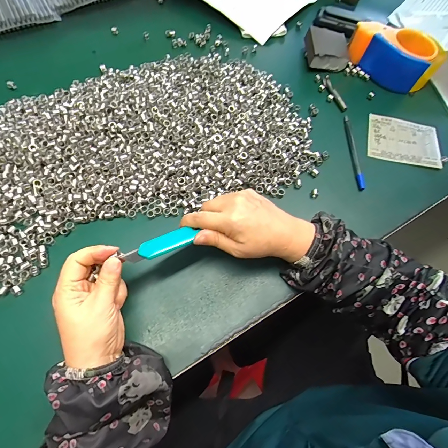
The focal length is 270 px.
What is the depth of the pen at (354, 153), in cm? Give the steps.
Opposite edges: (344, 116), (362, 191)
True span parallel to the image plane ~ 11.7 cm
Apparent span = sqrt((362 - 344)**2 + (191 - 116)**2) = 77 px
Distance from the camera = focal length * true span / apparent span = 270 * 11.7 / 77 = 41.0 cm
